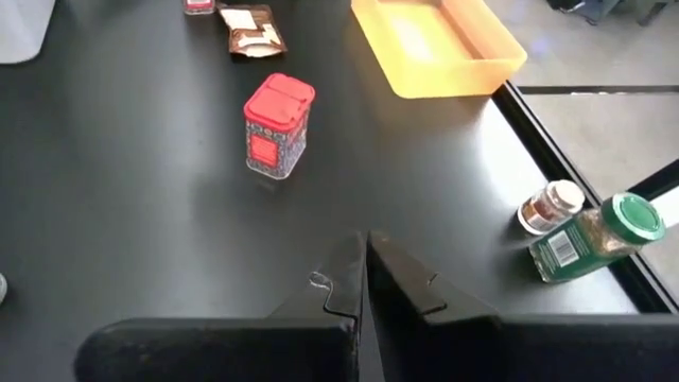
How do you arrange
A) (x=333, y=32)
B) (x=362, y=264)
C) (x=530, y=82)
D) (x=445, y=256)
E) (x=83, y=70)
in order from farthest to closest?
(x=530, y=82) > (x=333, y=32) > (x=83, y=70) > (x=445, y=256) > (x=362, y=264)

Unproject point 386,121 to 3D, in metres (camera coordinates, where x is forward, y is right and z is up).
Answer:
(0.441, 0.064, 0.086)

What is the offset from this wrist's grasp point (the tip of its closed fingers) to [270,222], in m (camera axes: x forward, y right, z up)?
(0.227, -0.075, -0.014)

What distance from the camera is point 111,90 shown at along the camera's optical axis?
39.0 centimetres

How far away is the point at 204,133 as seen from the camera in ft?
1.247

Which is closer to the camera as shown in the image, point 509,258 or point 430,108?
point 509,258

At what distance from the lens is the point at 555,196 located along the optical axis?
34.8 centimetres

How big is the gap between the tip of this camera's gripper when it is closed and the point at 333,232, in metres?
0.235

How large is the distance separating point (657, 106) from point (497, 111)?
2452 millimetres

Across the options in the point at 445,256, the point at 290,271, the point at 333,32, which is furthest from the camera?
the point at 333,32

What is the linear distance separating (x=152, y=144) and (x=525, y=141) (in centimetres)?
46.4

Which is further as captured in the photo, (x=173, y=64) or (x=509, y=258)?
(x=173, y=64)

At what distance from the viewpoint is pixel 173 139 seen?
36.8cm

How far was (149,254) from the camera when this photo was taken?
29.8 centimetres

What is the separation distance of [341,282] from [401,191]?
1.064ft

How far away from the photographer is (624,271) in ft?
1.226

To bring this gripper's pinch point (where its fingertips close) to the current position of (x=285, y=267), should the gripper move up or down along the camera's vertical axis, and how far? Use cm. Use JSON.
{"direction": "down", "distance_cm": 5.3}

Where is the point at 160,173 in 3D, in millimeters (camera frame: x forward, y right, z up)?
(343, -175, 15)

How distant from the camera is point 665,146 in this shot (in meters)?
1.919

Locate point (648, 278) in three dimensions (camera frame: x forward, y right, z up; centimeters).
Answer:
(36.0, 32.9, -9.4)

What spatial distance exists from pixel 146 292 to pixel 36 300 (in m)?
0.078

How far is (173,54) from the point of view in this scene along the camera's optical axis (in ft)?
1.448

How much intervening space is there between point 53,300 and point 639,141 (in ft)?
8.323

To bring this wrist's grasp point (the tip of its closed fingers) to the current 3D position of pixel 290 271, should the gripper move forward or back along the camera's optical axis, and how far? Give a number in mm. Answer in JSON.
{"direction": "forward", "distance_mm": 206}

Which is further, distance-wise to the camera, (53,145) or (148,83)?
(148,83)

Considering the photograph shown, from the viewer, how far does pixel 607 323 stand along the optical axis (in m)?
0.036

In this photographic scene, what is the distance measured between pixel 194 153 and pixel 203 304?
15.9 centimetres
